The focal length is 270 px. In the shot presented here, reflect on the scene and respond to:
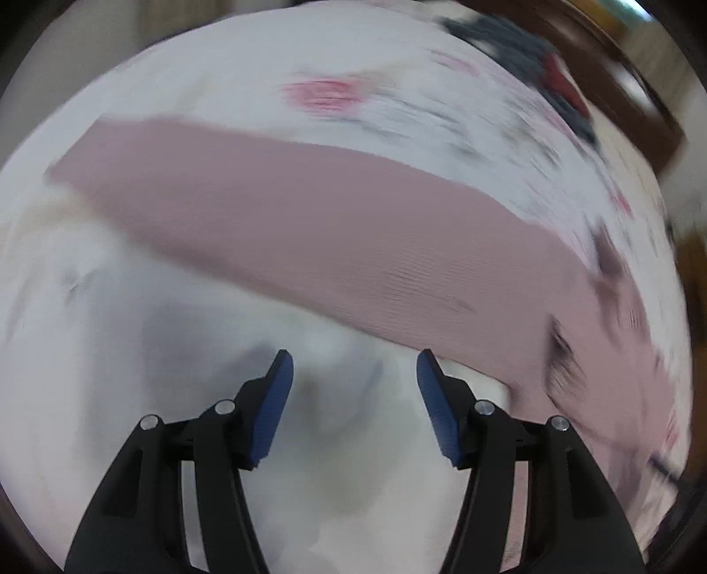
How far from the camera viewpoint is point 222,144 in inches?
6.79

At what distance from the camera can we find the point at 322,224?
0.167 metres

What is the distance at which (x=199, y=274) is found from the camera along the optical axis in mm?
136

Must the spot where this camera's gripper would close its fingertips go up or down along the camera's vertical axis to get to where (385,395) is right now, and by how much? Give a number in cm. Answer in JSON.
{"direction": "down", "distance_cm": 2.2}

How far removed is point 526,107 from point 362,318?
2.060 feet

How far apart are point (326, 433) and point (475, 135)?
1.189ft

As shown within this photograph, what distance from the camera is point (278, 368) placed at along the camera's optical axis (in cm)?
10.0

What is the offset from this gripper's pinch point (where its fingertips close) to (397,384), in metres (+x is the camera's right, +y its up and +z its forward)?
(0.024, -0.017, 0.013)

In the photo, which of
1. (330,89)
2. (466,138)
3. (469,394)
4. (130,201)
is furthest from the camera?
(466,138)

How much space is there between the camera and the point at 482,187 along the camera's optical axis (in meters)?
0.237

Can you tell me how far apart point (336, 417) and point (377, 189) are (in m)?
0.154

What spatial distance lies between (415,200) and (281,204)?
0.099 meters

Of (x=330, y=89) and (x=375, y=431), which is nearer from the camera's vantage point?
(x=375, y=431)

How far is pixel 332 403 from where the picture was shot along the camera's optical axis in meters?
0.131

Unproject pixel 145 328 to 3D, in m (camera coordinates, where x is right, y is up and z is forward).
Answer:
(-0.116, -0.021, 0.116)

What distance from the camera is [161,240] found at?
0.135 metres

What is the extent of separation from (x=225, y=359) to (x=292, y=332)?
39 millimetres

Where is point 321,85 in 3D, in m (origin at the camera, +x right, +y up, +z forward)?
(-0.038, 0.231, 0.241)

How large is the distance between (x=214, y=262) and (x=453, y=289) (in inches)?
5.95

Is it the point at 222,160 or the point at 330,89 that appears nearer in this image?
the point at 222,160

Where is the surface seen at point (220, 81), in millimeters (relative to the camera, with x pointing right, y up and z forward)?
(-150, 233, 207)

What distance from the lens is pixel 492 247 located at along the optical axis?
203 millimetres

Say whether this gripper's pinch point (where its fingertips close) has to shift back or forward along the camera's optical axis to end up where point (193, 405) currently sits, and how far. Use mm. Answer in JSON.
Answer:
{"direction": "back", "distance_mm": 20}

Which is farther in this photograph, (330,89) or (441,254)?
(330,89)

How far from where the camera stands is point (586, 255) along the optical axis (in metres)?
0.265

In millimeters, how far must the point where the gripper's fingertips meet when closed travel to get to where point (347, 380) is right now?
15

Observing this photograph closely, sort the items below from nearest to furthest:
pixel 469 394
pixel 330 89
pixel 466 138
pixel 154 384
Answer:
pixel 469 394 < pixel 154 384 < pixel 330 89 < pixel 466 138
